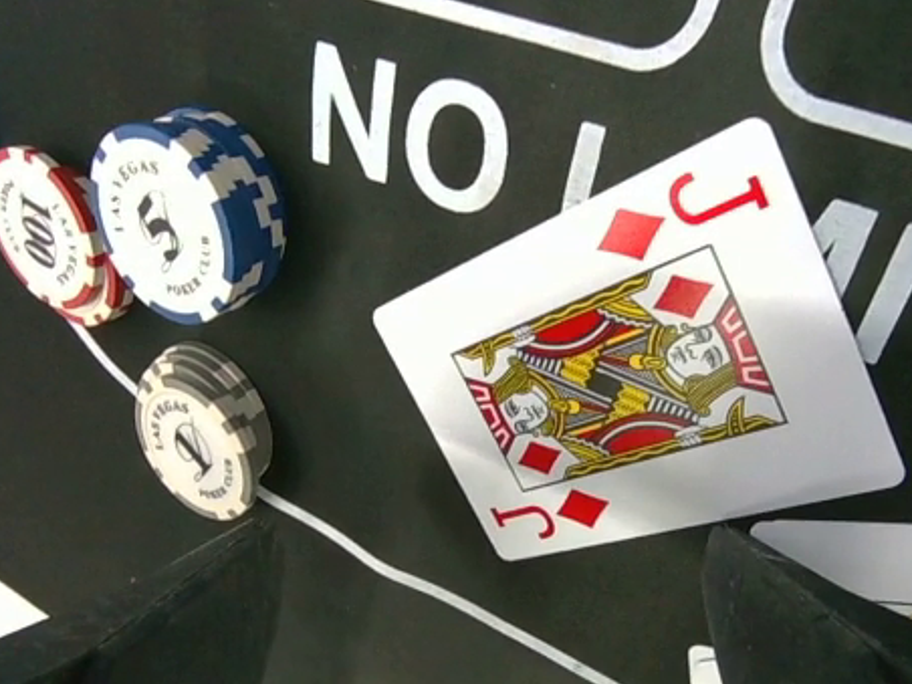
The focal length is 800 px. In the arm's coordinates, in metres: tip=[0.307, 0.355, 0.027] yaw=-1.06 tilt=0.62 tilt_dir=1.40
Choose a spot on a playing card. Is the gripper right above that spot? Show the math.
Playing card: at (642, 366)
Where the gripper would land: (543, 492)
Error right in the picture ≈ 0.019 m
Error up in the picture ≈ 0.032 m
Picture right, in the arm's axes = (cos(yaw), sin(yaw)) = (cos(-1.06), sin(-1.06)) = (0.489, -0.872)
Picture up, in the arm's axes = (-sin(yaw), cos(yaw)) = (0.872, 0.489)
Move = error right × picture right + error up × picture up = 0.019 × (0.489, -0.872) + 0.032 × (0.872, 0.489) = (0.037, -0.001) m
New position = tip + move = (0.307, 0.355) + (0.037, -0.001) = (0.344, 0.354) m
Distance to move = √(0.037² + (-0.001)²) = 0.037 m
Lined up (within 0.02 m)? 0.037 ≥ 0.02, so no
